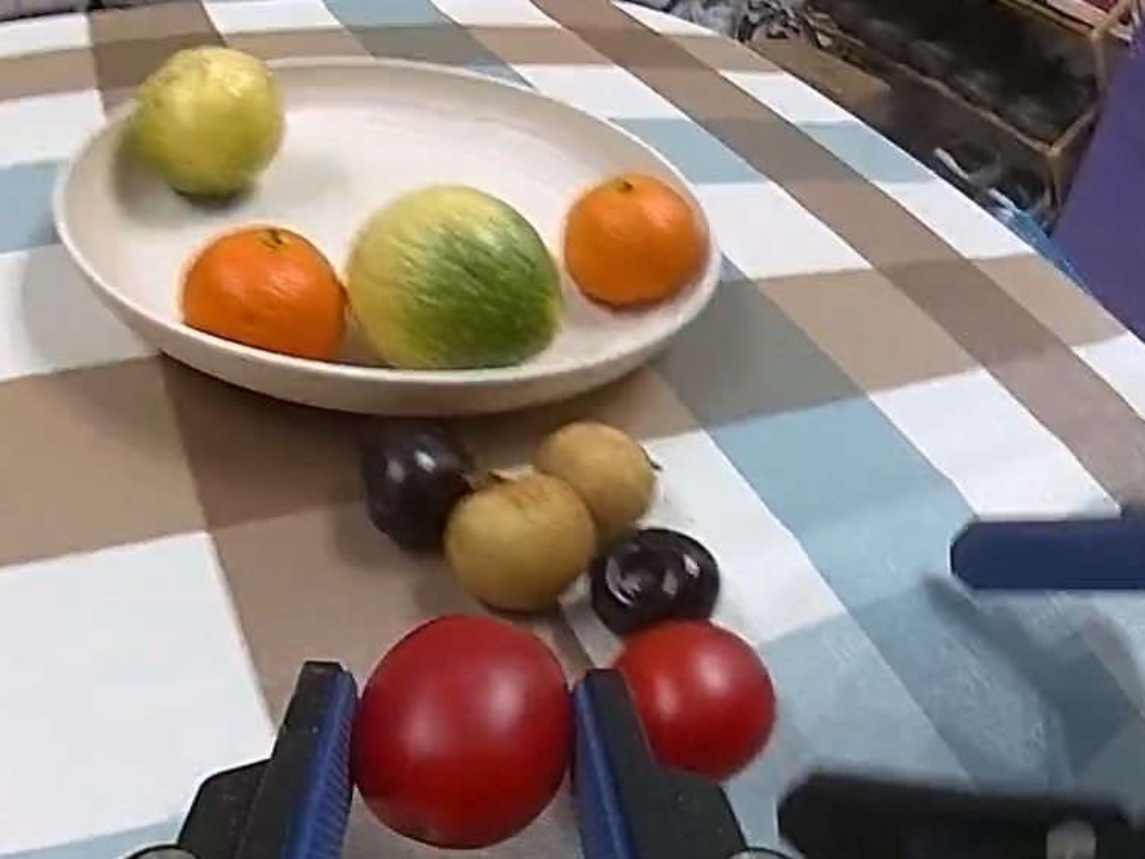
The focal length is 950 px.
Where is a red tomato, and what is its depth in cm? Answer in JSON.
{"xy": [467, 716], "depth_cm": 10.1}
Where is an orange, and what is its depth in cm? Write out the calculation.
Position in the image: (253, 285)
Opposite edges: (189, 267), (344, 306)
Size in pixels = sqrt((344 - 189)^2 + (306 - 267)^2) = 160 px
Actual size ≈ 4.3 cm
Distance = focal length * actual size / size in pixels = 950 * 4.3 / 160 = 25.5 cm
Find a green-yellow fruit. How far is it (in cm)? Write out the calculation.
Position in the image: (450, 277)
Opposite edges: (347, 285), (556, 269)
Size in pixels = sqrt((556 - 347)^2 + (285 - 269)^2) = 210 px
Actual size ≈ 5.5 cm
Distance = focal length * actual size / size in pixels = 950 * 5.5 / 210 = 24.9 cm
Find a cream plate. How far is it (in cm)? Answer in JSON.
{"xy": [373, 133], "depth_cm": 37.0}
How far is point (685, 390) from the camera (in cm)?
29.2
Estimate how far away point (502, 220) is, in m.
0.24
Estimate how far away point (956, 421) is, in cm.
30.2
